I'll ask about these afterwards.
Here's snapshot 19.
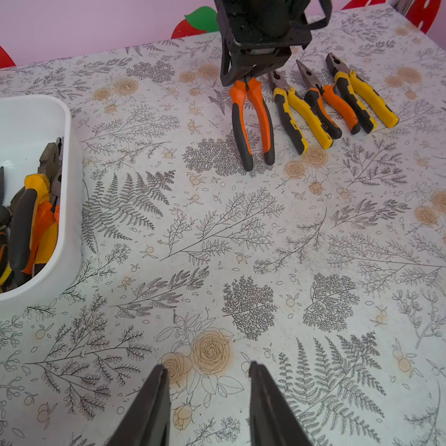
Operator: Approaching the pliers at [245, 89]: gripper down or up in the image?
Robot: Up.
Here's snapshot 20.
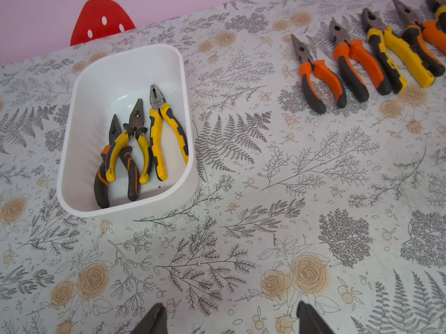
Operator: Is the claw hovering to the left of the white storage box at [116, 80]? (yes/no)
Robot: No.
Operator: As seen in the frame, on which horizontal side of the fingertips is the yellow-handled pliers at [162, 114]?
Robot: Left.
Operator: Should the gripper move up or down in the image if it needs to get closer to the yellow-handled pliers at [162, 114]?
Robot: Up.
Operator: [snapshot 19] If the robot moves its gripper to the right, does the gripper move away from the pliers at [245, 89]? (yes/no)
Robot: No.
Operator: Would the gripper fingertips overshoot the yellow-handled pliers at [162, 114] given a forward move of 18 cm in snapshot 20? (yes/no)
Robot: No.
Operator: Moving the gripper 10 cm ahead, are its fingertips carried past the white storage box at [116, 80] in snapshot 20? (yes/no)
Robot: No.
